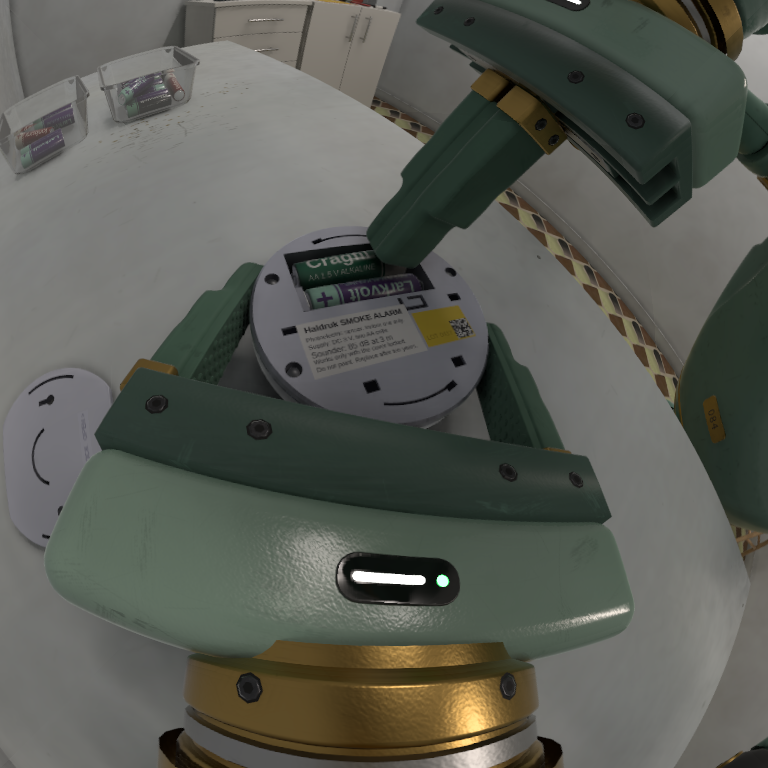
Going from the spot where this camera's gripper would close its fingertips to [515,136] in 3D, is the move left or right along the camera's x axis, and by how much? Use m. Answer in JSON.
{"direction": "right", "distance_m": 0.046}

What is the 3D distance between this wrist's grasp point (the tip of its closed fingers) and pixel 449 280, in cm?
3.7

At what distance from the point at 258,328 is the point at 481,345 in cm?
8.7

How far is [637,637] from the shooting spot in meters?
0.140

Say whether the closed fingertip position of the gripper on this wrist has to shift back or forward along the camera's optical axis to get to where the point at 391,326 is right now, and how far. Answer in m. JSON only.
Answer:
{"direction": "back", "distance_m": 0.020}

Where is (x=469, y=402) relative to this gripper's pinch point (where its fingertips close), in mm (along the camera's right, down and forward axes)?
(50, 42, 28)

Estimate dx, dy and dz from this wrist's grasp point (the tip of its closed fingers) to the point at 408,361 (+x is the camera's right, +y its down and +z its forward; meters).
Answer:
(0.014, 0.024, -0.025)

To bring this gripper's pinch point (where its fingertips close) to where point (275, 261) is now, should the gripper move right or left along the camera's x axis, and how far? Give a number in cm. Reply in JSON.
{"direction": "left", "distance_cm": 3.8}

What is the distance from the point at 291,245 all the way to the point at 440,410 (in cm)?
9.0

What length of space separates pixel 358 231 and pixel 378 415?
88 mm

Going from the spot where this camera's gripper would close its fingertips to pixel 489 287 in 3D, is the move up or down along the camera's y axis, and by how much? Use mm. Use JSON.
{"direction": "up", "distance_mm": 33}

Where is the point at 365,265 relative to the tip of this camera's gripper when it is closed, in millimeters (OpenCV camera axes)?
(-3, -18, -8)

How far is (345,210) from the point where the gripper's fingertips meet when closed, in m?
0.110

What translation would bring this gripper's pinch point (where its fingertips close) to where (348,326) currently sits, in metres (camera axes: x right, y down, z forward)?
(-0.008, 0.012, -0.026)

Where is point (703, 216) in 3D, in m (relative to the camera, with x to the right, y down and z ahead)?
(1.605, -0.842, 1.067)

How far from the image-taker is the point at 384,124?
29.8 centimetres

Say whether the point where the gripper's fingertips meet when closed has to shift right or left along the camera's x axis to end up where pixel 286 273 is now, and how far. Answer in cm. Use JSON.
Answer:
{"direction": "left", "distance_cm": 3.3}

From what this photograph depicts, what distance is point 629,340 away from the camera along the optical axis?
154.8 cm

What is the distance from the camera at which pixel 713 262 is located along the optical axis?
114.1 cm

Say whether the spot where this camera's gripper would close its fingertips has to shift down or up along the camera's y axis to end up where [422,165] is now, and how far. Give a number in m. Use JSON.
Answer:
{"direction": "up", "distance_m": 0.046}
